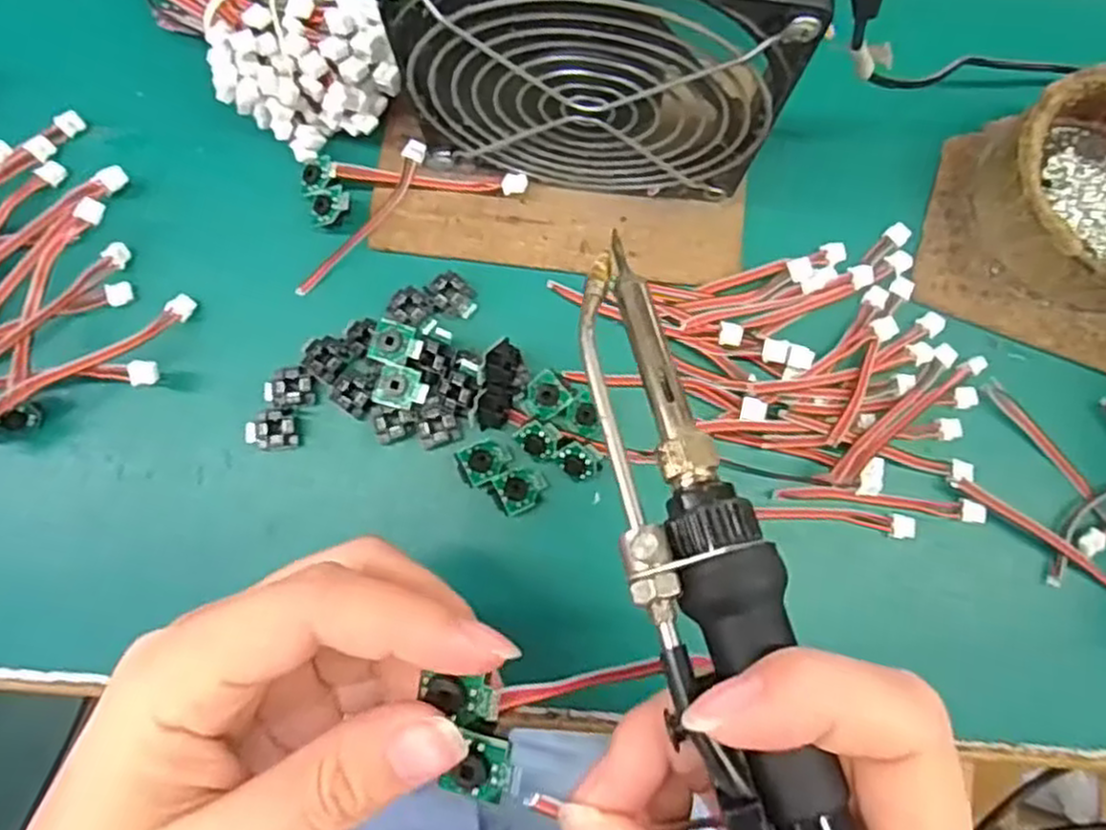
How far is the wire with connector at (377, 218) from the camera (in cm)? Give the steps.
Edges: (420, 141), (302, 296)
Physical span: about 7.5 cm
Span in the image = sqrt((420 - 302)^2 + (296 - 141)^2) = 195 px
Focal length: about 760 px
Distance from the camera = focal length * physical span / span in the image = 760 * 7.5 / 195 = 29.2 cm
